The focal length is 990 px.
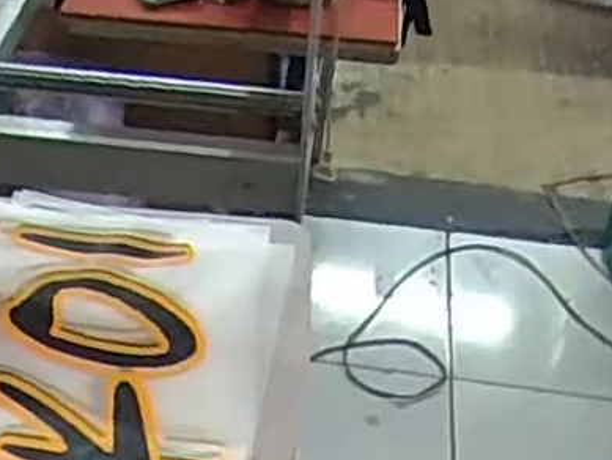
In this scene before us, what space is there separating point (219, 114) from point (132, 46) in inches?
6.68

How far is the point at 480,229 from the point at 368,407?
0.48m

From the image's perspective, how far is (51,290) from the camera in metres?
0.84

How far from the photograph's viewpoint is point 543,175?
8.041 feet

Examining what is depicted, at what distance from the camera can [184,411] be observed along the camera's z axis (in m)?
0.77

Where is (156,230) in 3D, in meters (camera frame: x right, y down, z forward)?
(-0.137, 0.001, 0.898)

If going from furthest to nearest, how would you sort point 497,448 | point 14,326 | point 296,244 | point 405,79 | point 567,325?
point 405,79
point 567,325
point 497,448
point 296,244
point 14,326

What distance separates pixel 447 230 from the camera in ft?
6.53

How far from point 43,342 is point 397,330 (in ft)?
3.51

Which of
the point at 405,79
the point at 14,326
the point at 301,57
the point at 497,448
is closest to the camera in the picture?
the point at 14,326

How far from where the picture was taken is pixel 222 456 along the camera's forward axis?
29.19 inches

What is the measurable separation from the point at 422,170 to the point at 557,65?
60.6 centimetres

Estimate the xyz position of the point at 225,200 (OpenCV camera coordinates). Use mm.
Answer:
(-93, -34, 1144)

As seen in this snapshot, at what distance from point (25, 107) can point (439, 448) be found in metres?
0.94

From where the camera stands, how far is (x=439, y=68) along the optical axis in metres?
2.39

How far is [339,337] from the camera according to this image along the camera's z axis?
5.899 ft

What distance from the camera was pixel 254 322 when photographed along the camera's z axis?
0.85 metres

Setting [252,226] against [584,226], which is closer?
[252,226]

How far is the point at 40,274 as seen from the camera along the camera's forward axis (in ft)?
2.77

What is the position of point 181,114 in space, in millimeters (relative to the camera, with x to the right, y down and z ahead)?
(-133, -124, 1050)

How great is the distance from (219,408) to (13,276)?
0.22 m

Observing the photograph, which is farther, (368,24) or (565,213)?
(565,213)
